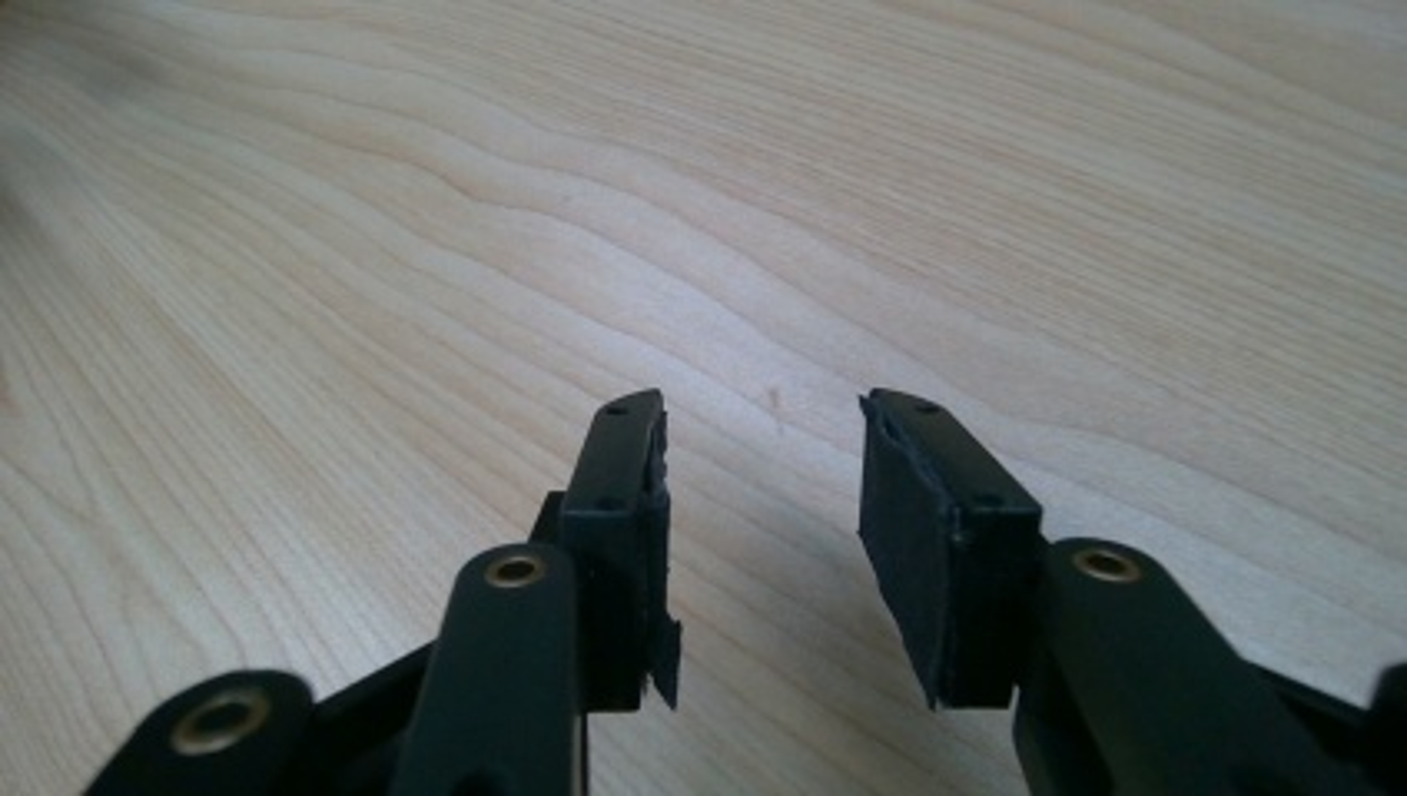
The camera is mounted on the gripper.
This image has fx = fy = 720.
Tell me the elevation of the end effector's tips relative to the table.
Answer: 2.1cm
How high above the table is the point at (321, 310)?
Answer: 0.0cm
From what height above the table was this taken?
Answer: 12.3cm
